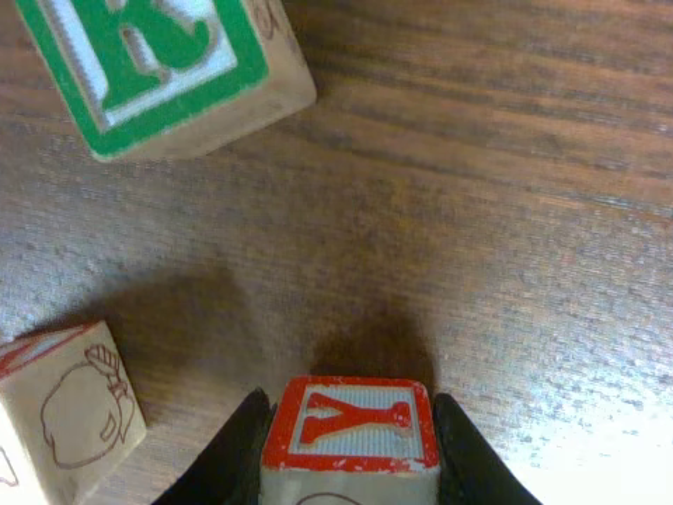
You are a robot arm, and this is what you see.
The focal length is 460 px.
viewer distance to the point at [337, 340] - 0.100 metres
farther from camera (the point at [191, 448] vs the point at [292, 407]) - the point at [191, 448]
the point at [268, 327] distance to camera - 0.102 metres
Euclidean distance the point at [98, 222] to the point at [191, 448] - 0.059 metres
